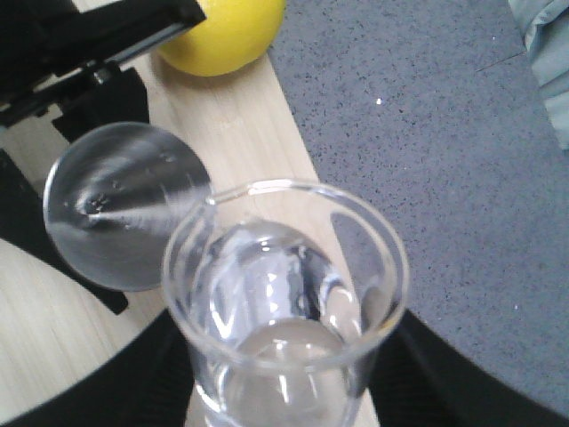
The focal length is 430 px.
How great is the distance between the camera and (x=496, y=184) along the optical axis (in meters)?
0.415

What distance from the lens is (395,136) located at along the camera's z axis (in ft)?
1.174

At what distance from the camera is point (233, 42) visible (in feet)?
0.702

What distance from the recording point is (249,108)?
0.272 metres

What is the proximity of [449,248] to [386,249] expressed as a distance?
307 millimetres

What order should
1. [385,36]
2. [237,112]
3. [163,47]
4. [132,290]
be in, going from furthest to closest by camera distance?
[385,36] → [237,112] → [163,47] → [132,290]

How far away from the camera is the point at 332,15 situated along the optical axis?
0.340 metres

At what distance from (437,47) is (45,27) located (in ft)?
1.158

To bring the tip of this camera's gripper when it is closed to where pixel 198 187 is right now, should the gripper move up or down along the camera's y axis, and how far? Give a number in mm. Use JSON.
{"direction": "up", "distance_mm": 37}

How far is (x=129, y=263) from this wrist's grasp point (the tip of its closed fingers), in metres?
0.048

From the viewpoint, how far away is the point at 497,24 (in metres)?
0.448

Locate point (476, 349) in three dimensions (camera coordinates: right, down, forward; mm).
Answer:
(160, 123, 373)

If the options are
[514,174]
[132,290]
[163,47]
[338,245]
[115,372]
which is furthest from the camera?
[514,174]

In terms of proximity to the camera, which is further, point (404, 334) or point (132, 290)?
point (132, 290)

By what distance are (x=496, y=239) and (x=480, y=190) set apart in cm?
4.8

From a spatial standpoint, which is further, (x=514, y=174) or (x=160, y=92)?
(x=514, y=174)

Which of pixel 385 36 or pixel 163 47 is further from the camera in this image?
pixel 385 36

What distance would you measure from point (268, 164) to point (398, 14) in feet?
0.668

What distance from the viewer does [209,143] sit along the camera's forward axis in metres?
0.256

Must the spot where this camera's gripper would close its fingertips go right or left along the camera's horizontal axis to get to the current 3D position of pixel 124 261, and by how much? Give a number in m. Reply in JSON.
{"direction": "left", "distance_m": 0.046}

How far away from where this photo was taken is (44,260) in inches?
5.21

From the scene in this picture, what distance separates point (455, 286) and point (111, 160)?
325 millimetres

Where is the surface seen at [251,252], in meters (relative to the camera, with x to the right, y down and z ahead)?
(-0.009, 0.012, 0.110)

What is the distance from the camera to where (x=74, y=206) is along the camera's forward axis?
11.6cm

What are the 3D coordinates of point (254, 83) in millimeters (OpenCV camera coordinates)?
(-21, -77, 276)

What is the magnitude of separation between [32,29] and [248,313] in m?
0.098

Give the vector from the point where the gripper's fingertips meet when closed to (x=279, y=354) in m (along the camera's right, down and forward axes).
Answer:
(-0.003, 0.003, -0.015)
